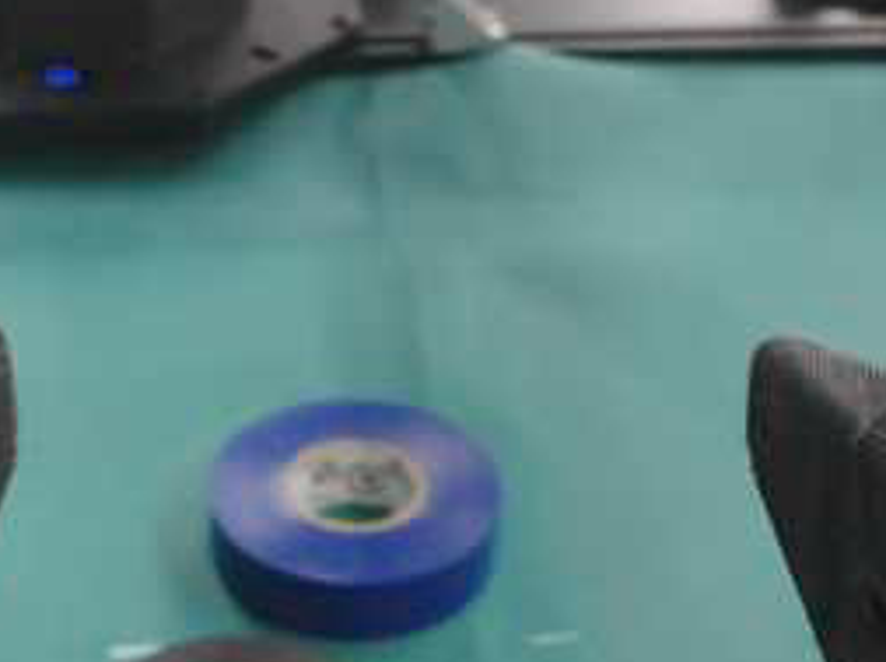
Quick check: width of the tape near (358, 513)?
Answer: 71 mm.
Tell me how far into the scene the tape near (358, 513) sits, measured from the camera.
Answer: 591 mm.
